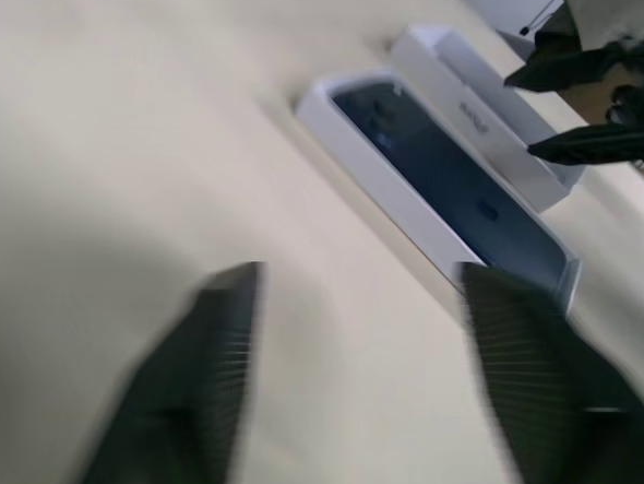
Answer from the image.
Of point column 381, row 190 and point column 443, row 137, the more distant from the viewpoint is point column 443, row 137.
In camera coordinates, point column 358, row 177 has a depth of 21.5 cm.
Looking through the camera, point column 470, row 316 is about 9.8 cm away.
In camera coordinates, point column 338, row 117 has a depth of 20.8 cm.
